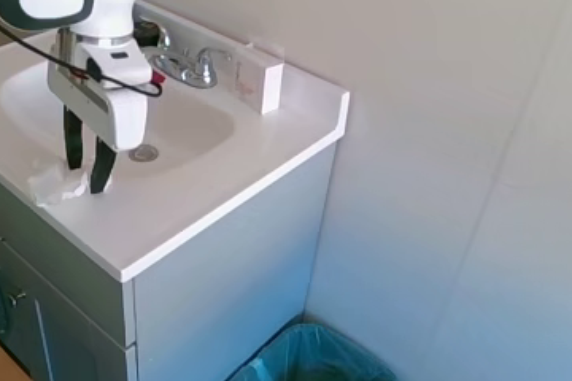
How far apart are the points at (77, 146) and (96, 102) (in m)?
0.130
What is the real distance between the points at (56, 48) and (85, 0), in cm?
16.2
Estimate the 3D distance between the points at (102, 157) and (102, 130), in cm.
4.8
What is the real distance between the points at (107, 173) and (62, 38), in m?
0.185
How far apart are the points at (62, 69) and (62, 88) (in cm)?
2.5
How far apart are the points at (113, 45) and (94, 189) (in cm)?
20.1
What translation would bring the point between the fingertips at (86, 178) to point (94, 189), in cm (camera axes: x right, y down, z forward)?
1.8, 1.3, -3.8
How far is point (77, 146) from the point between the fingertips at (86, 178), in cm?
4.7
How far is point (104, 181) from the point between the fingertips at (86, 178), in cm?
4.7
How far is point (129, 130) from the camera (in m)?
0.740
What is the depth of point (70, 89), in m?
0.813
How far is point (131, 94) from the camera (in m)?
0.729
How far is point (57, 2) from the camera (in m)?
0.664
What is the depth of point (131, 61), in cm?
73.3
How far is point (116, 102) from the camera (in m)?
0.718
